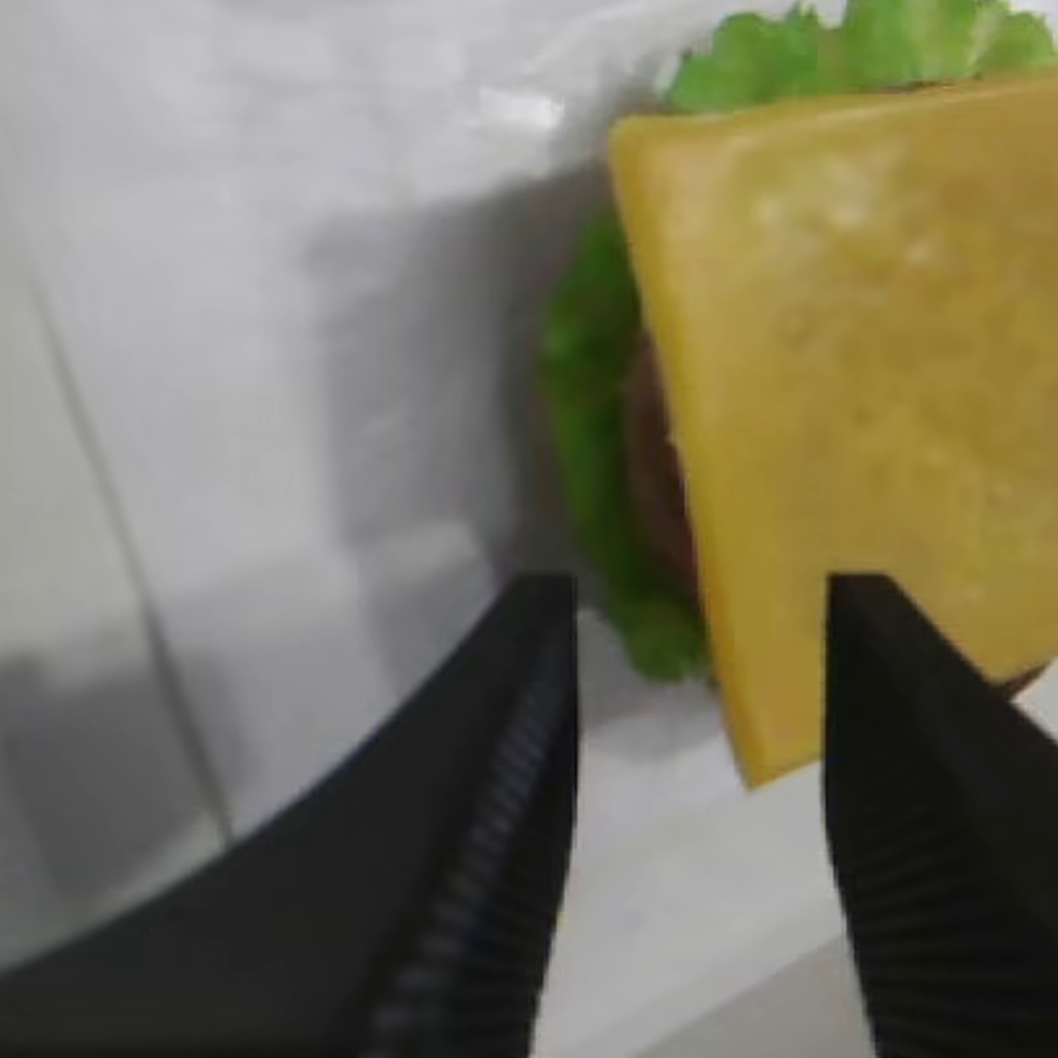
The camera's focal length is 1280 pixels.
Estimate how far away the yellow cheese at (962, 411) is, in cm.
17.6
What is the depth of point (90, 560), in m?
0.16
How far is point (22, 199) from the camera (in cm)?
15.6
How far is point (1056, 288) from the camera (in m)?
0.17
